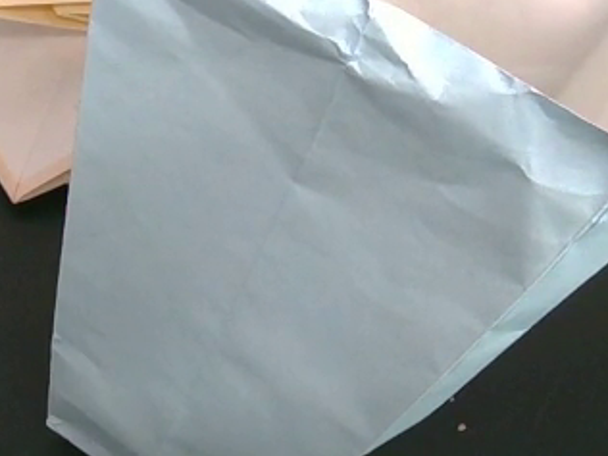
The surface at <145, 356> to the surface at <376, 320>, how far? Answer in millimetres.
About 97 mm.
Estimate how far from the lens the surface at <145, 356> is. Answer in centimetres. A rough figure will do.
It's roughly 25 cm from the lens.
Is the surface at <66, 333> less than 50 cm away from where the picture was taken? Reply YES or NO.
YES
